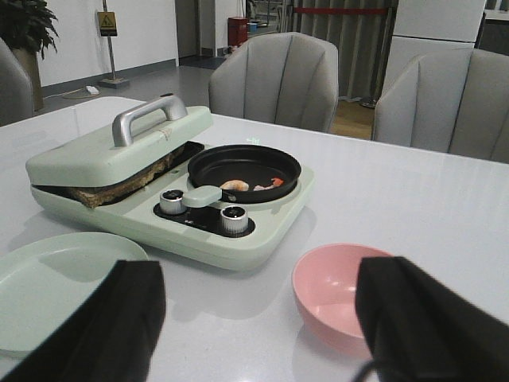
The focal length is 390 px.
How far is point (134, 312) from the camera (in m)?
0.083
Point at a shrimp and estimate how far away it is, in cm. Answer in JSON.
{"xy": [235, 185], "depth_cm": 54.4}
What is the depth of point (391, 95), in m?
1.191
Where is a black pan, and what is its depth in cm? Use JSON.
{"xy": [251, 163], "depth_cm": 63.2}
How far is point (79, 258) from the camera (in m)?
0.486
